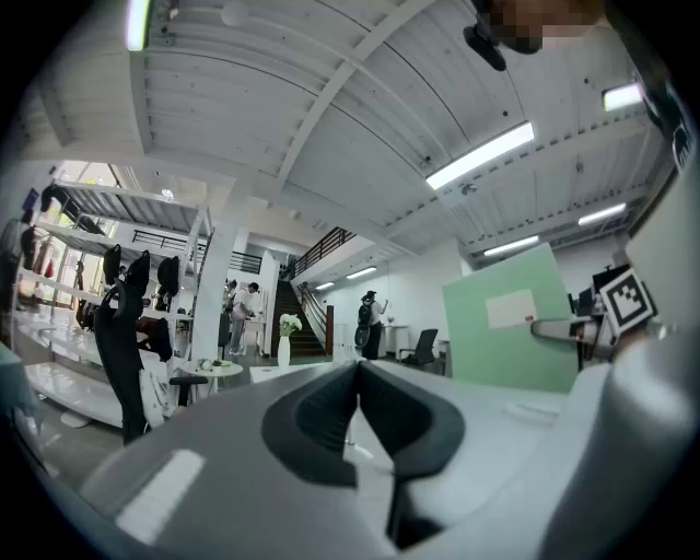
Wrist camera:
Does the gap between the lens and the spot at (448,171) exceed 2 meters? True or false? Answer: false
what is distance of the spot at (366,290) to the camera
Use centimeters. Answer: 481.6 centimeters
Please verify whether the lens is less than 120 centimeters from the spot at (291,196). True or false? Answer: false
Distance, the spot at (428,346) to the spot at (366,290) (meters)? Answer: 2.590 meters
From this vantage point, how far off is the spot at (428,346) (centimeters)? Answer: 249.8 centimeters
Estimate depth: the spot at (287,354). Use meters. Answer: 0.933 meters
